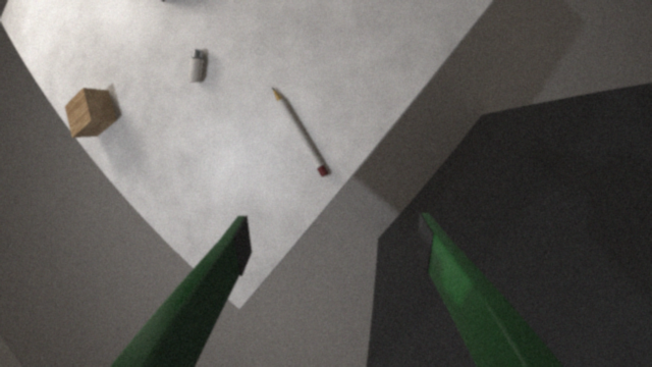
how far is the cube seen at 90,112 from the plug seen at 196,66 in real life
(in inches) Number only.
7.4
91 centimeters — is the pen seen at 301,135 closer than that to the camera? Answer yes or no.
Yes.
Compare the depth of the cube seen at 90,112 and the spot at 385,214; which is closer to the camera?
cube seen at 90,112
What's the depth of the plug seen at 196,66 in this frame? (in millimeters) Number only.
396
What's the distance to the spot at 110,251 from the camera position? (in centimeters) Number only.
163.7
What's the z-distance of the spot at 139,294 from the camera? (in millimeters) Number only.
1640
